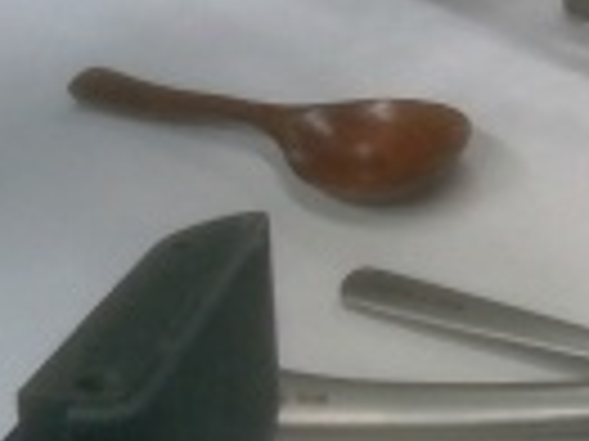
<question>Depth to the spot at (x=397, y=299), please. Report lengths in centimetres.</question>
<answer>About 25.0 cm from the camera.</answer>
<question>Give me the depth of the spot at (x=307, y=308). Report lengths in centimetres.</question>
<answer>Roughly 26.4 cm.</answer>
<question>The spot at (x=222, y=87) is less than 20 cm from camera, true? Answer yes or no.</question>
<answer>No.</answer>
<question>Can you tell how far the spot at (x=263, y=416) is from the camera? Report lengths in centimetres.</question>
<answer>Maybe 9.7 cm.</answer>
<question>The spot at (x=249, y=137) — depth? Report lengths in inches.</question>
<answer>About 13.1 in.</answer>
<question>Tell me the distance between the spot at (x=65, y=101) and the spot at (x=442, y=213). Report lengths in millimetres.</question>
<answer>Approximately 180 mm.</answer>
